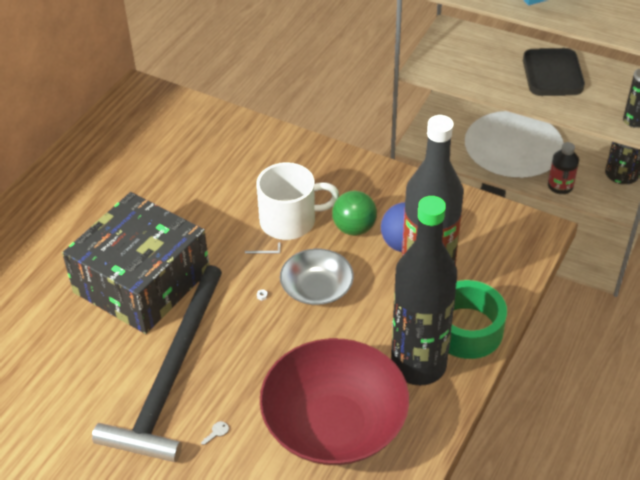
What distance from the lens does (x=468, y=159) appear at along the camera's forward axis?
2714 mm

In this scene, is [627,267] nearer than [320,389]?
No

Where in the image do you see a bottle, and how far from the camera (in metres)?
(424, 300), 1.313 metres

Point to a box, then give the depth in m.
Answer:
[137, 261], 1.482 m

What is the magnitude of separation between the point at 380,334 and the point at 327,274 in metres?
0.129

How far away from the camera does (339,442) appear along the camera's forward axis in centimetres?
138.0

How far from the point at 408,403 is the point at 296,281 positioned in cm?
28.8

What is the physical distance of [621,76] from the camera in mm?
2547

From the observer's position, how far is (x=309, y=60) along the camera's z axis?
3.396 m

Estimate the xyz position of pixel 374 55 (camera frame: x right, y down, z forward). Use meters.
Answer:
(0.170, -0.577, 3.407)

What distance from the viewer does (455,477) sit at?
2390 millimetres

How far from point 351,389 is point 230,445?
0.175 meters

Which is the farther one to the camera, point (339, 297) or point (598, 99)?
point (598, 99)

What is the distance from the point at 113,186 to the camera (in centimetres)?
170.8

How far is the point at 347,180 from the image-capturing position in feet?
5.607

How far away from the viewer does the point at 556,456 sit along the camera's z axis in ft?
7.945

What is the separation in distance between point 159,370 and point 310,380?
0.200 metres

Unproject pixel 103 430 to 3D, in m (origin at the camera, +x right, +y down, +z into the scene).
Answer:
(-0.272, 0.240, 1.372)

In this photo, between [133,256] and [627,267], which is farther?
[627,267]
